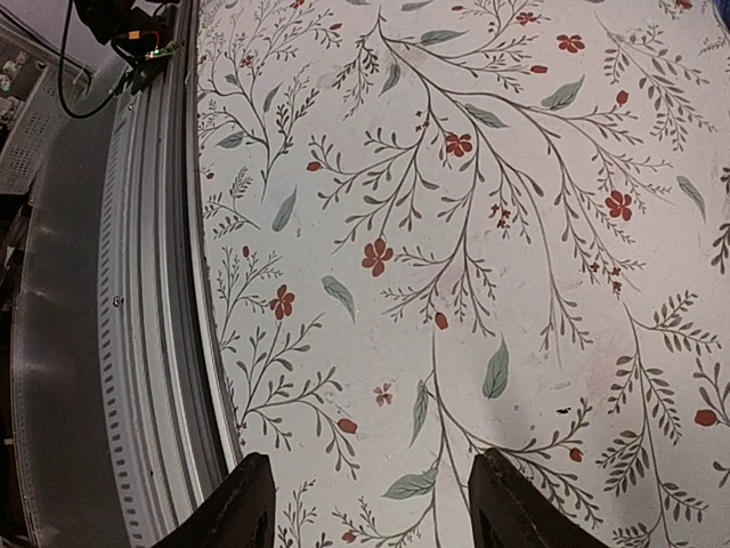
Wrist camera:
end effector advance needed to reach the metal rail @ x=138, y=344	6.5 inches
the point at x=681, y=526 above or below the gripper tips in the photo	below
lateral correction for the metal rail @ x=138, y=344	left
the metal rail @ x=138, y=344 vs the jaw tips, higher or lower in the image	higher
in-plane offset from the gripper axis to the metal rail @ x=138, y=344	7.5 inches left; 3.4 inches down
